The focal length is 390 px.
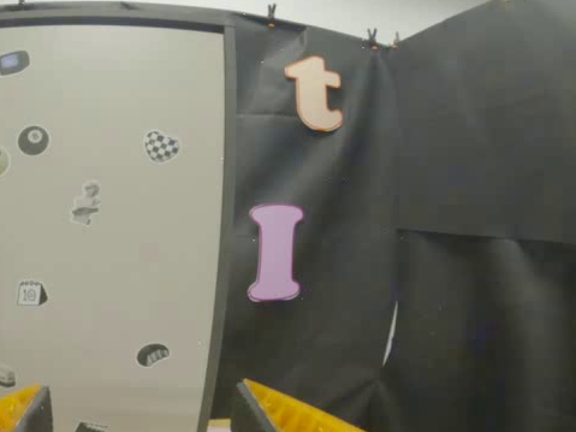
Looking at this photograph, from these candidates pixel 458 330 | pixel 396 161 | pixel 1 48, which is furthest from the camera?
pixel 396 161

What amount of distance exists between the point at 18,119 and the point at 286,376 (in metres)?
1.161

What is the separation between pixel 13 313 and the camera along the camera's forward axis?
408 millimetres

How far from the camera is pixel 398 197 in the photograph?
141.0cm

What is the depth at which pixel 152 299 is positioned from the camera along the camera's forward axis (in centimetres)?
48.8

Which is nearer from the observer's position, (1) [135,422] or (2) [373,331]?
(1) [135,422]

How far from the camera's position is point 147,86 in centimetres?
49.3

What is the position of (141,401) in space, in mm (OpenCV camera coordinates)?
(-192, 309, 483)

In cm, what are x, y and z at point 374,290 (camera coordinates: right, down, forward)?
(31.5, 28.0, 134.0)

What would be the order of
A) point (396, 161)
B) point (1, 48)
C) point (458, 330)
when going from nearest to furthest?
point (1, 48)
point (458, 330)
point (396, 161)

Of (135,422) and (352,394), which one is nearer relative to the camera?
(135,422)

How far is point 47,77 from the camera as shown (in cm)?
43.6

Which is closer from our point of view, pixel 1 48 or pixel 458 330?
pixel 1 48

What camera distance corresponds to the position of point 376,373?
1.344 meters

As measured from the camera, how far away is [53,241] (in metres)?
0.435

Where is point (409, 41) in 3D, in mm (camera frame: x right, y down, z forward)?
(546, -756, 1359)

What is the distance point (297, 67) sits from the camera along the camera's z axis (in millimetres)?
1293

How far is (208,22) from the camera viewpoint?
0.536 metres

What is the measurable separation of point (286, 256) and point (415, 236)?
475mm

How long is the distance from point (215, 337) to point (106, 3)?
1244 mm

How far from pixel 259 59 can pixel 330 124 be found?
1.114ft

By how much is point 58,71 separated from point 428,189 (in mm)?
1170

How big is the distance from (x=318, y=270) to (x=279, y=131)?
1.676 ft
